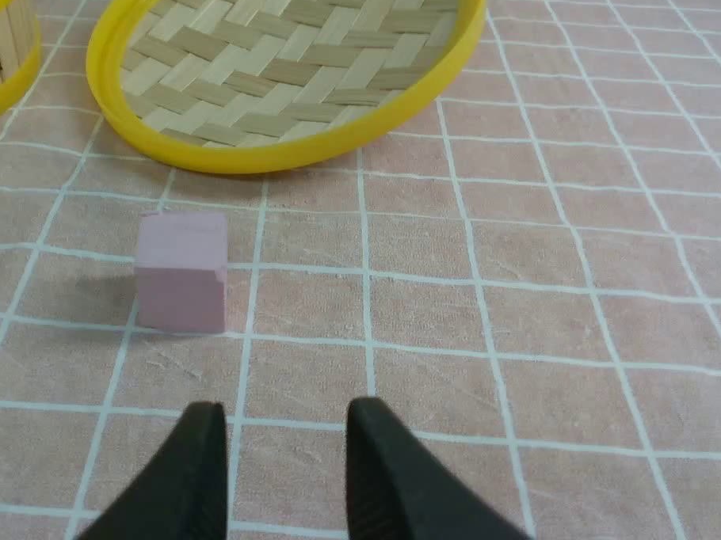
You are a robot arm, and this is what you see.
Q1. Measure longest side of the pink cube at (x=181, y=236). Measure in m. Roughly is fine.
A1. 0.05m

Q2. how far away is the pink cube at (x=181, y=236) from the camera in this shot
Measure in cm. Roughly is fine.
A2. 27cm

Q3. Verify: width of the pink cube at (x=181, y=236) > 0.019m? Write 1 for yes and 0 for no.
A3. 1

